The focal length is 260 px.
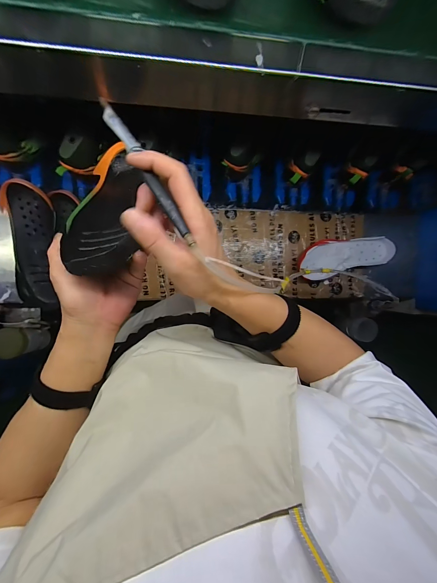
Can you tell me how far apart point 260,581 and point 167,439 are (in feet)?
0.351

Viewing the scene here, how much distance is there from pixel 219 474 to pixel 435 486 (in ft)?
0.464

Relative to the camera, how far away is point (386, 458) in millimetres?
197

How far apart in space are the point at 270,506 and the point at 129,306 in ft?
0.828

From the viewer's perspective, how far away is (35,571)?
16.5cm

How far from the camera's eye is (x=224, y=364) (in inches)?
9.99

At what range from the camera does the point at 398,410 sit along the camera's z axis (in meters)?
0.243

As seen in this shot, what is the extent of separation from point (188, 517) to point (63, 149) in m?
0.634

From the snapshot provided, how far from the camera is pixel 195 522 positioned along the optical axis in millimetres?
162

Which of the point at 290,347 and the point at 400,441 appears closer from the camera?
the point at 400,441

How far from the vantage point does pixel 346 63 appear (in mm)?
310

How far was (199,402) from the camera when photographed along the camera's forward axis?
0.241 m

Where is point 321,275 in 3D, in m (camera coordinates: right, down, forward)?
(0.264, -0.041, 0.678)

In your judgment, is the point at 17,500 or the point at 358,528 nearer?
the point at 358,528

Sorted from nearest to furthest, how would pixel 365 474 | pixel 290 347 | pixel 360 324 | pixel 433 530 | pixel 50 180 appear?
pixel 433 530
pixel 365 474
pixel 290 347
pixel 50 180
pixel 360 324

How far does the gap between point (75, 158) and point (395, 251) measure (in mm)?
767

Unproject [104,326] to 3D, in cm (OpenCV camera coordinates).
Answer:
(-13.5, 4.2, 31.3)

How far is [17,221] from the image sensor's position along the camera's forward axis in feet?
1.691

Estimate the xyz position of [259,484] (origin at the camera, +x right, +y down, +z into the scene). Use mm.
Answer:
(26, 124, 171)

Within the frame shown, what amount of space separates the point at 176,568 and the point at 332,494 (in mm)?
102

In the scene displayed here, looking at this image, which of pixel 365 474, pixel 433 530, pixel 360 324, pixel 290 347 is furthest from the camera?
pixel 360 324

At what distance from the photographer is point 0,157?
551mm

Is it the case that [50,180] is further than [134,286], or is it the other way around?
[50,180]
